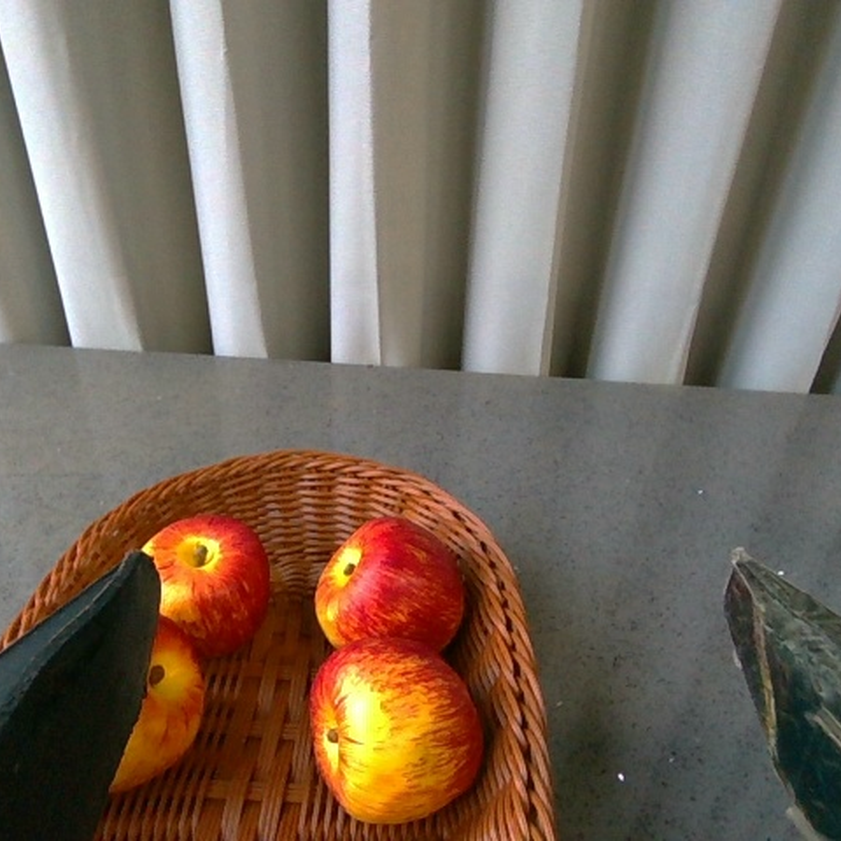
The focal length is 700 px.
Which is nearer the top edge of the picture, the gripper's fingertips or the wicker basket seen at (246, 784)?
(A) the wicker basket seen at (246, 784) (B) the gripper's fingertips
(B)
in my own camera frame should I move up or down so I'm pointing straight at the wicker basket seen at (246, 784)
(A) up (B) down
(B)
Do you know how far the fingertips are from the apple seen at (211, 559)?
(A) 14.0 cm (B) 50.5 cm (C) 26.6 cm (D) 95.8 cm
(C)
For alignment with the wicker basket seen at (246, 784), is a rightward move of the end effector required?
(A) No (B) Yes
(A)
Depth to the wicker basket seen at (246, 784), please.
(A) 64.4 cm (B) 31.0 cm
(B)
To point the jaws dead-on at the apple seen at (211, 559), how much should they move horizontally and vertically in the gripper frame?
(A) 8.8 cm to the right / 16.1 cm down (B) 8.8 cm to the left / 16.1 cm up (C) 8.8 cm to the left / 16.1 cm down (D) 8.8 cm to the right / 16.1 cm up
(C)
